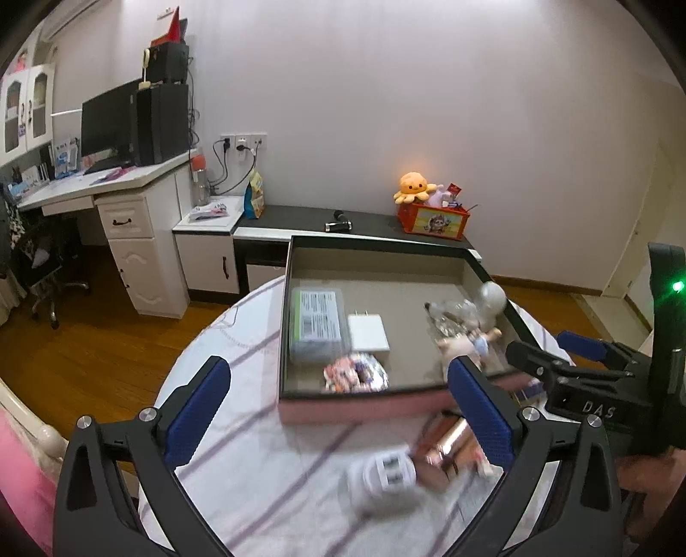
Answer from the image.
Looking at the picture, what's the actual width of the white charger (cm)?
3.8
Given the shallow box and the white plug, return the one farther from the camera.
shallow box
Between the white charger and the pixel-block toy, which is further from where the shot was taken?
white charger
What's the distance between the white charger seen at (368,332) and the shallow box seen at (386,251) (cm)?
15.2
